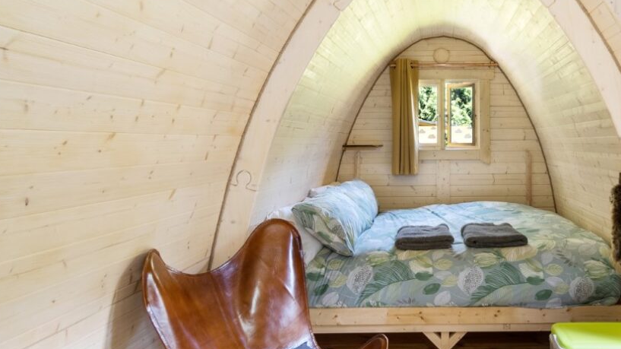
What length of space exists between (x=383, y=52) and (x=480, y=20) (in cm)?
93

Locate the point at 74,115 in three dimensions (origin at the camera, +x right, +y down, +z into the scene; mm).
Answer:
(-585, -154, 1398)

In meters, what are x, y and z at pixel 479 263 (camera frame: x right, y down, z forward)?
(1.07, 0.56, 2.81)

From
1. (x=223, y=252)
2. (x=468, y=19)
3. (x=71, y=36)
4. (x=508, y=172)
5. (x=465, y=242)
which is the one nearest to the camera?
(x=71, y=36)

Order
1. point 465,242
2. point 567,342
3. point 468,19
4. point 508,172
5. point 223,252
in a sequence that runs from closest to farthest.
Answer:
point 567,342 < point 223,252 < point 465,242 < point 468,19 < point 508,172

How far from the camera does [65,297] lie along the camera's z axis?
5.39ft

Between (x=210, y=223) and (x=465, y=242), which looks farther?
(x=465, y=242)

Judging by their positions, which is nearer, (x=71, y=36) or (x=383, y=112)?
(x=71, y=36)

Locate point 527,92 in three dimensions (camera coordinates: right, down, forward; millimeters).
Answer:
(1934, -729, 3869)

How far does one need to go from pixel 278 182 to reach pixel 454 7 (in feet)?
6.75

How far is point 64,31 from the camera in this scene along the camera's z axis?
4.07ft

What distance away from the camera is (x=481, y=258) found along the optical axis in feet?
9.30

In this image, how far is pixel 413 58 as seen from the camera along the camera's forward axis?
4793 millimetres

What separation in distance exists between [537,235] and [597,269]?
0.52 meters

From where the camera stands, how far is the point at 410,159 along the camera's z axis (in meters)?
4.77

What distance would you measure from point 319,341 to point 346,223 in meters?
0.97

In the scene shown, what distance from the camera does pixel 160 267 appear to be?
199 cm

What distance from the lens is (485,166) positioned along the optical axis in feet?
15.5

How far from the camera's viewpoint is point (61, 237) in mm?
1541

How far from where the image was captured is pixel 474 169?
188 inches

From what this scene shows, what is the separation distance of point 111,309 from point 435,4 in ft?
10.2

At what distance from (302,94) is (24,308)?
6.11 feet
